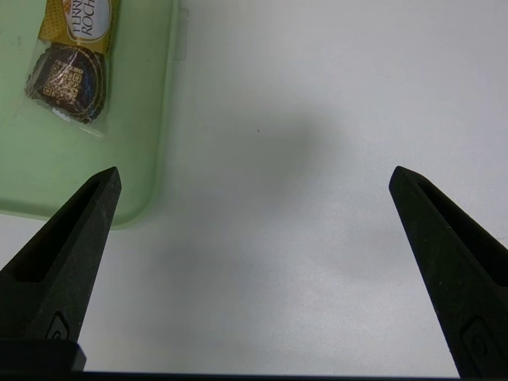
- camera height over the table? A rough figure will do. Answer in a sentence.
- The camera is 218 millimeters above the table.
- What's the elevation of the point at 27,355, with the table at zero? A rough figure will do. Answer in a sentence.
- The point at 27,355 is 171 millimeters above the table.
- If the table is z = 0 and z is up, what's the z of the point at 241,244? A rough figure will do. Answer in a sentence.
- Measured up from the table, the point at 241,244 is at 0 millimeters.
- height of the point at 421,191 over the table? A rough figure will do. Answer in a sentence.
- Measured up from the table, the point at 421,191 is at 117 millimeters.
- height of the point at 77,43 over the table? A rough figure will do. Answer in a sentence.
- The point at 77,43 is 37 millimeters above the table.
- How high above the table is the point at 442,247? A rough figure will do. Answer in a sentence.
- Relative to the table, the height of the point at 442,247 is 131 millimeters.
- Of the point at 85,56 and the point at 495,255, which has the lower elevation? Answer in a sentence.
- Of the point at 85,56 and the point at 495,255, the point at 85,56 is lower.
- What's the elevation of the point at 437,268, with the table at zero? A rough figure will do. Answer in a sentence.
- The point at 437,268 is 129 millimeters above the table.
